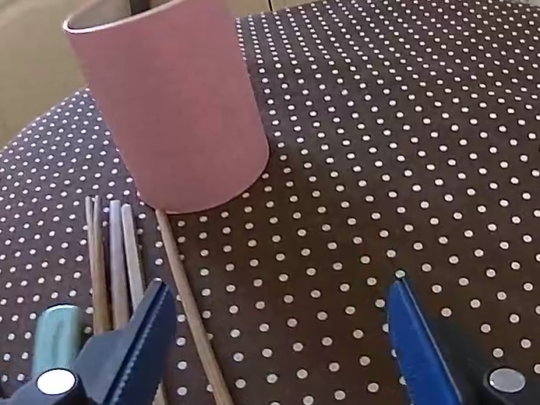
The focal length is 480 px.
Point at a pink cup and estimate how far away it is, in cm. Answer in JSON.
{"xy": [168, 75], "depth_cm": 20.2}
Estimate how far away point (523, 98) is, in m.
0.266
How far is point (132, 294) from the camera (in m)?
0.205
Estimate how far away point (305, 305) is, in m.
0.190
